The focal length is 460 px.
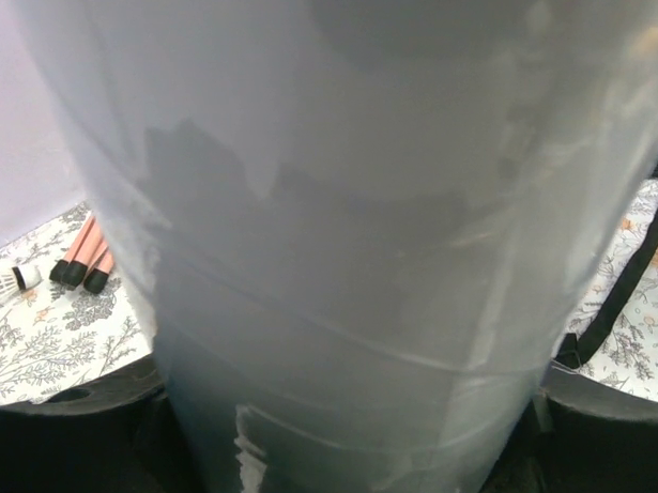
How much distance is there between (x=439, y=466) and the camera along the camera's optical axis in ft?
0.25

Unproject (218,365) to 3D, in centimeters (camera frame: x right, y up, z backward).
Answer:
(-1.6, -1.8, -6.9)

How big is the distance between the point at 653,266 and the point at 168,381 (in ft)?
1.76

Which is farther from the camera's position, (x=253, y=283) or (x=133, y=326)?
(x=133, y=326)

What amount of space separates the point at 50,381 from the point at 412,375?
481mm

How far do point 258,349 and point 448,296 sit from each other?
2.7 centimetres

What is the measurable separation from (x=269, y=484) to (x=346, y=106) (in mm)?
68

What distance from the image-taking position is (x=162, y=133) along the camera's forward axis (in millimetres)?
53

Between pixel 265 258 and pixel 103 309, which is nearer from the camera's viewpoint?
pixel 265 258

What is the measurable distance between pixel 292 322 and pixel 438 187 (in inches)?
1.00

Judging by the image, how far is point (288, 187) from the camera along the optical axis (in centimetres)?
5.2

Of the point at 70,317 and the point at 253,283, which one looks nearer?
the point at 253,283

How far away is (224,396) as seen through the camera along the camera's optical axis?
0.07 metres

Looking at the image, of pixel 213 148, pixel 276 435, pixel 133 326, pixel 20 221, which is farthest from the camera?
pixel 20 221

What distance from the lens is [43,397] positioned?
0.43 m

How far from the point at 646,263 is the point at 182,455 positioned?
529 mm

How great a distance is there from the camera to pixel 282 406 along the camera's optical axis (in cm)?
6.9

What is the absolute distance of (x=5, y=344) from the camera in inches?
19.00

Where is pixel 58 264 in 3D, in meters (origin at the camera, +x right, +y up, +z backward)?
(-0.300, -0.021, -0.529)

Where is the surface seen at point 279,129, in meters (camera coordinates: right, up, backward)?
(-0.005, 0.012, -0.049)

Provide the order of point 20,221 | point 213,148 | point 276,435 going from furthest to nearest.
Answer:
1. point 20,221
2. point 276,435
3. point 213,148

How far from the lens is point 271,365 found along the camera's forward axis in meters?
0.07

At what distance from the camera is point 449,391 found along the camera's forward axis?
0.07 m
